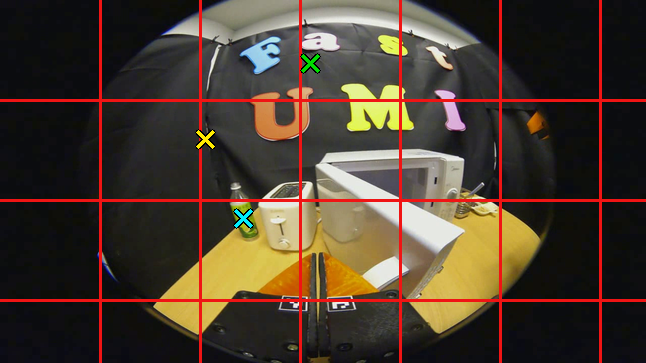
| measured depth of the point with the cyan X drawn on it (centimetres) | 42 |
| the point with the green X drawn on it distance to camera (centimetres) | 62 |
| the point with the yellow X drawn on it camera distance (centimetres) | 61 |
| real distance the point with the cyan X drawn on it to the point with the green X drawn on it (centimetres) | 86 |
